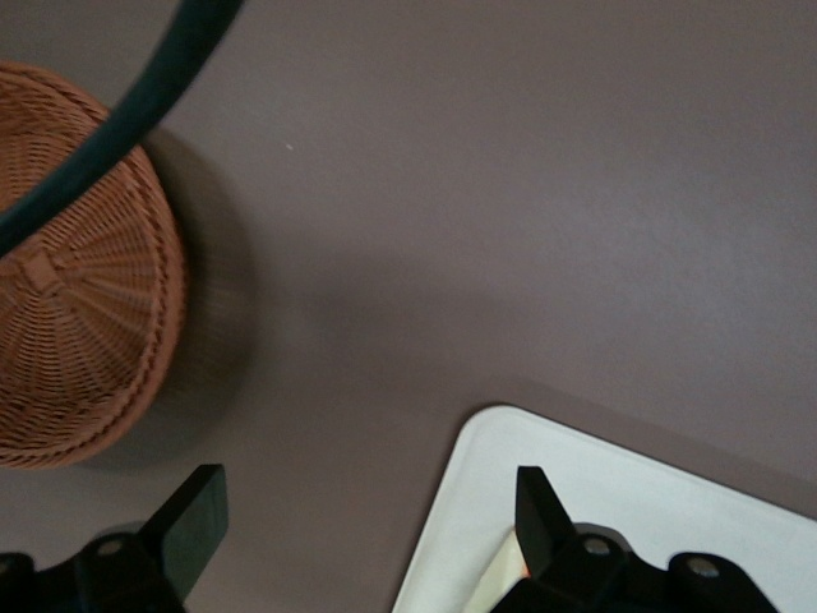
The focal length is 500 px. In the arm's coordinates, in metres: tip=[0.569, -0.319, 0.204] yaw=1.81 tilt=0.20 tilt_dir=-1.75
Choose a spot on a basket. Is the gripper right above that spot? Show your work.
Basket: at (77, 319)
Spot straight below the gripper: (443, 361)
Error right in the image: about -0.290 m
Error up in the image: about 0.029 m
Image right, in the arm's axes = (cos(yaw), sin(yaw)) = (cos(1.81), sin(1.81)) = (-0.237, 0.972)
Image up, in the arm's axes = (-sin(yaw), cos(yaw)) = (-0.972, -0.237)
Move = error right * image right + error up * image up = -0.290 * (-0.237, 0.972) + 0.029 * (-0.972, -0.237) = (0.041, -0.289) m
Goal = tip + move = (0.569, -0.319) + (0.041, -0.289) = (0.610, -0.608) m
Distance to move = sqrt(0.041^2 + (-0.289)^2) = 0.292 m
Lined up (within 0.02 m)? 0.292 >= 0.02, so no
